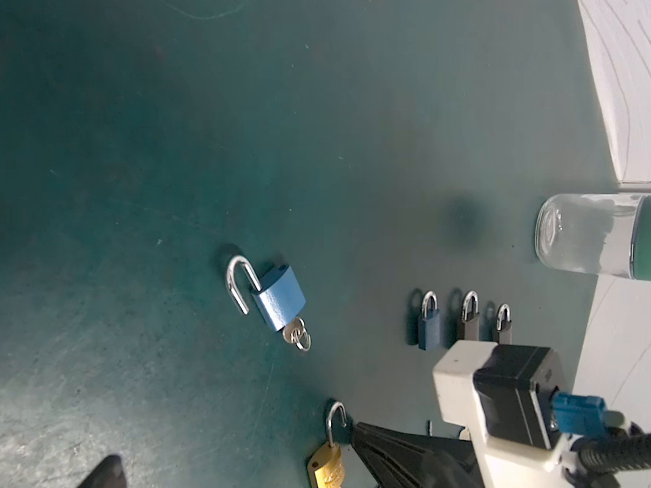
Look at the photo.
Is the spot at pixel column 271, row 350 farther from the camera than the spot at pixel column 650, row 405?
=> no
Kindly provide the distance between the light blue padlock seen at column 280, row 299 and the key seen at column 296, row 333. Don't use digits.
=> twenty-nine millimetres
Under 500 millimetres from the camera, the light blue padlock seen at column 280, row 299?
=> yes
What depth would a depth sensor at the camera report for the key seen at column 296, row 333? Don't use digits.
=> two hundred thirty millimetres
